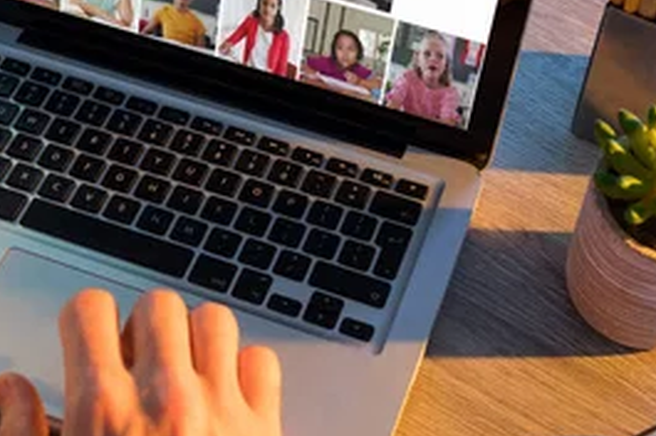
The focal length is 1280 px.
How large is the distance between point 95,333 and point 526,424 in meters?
0.28

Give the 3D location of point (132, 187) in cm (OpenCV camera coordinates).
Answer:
(-13, -2, 87)

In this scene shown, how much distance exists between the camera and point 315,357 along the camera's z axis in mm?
802

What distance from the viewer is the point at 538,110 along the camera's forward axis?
100 centimetres

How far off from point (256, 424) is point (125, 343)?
88 mm

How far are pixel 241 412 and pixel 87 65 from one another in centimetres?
34

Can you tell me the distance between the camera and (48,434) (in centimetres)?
74

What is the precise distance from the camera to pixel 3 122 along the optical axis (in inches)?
35.3

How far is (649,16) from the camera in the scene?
0.89m

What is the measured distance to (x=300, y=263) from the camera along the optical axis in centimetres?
84

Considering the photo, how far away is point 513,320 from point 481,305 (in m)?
0.02

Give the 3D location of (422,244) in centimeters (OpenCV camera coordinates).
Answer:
(6, 2, 86)

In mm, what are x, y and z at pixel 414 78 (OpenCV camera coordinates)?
(58, -94, 865)

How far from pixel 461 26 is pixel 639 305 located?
0.69ft

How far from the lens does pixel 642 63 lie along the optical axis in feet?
2.98

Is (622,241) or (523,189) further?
(523,189)

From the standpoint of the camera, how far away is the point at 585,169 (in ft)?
3.17

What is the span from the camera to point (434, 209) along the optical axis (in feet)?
2.88

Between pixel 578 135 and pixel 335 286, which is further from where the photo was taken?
pixel 578 135

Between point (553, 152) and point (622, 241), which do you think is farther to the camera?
point (553, 152)

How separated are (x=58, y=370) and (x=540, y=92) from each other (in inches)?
17.4
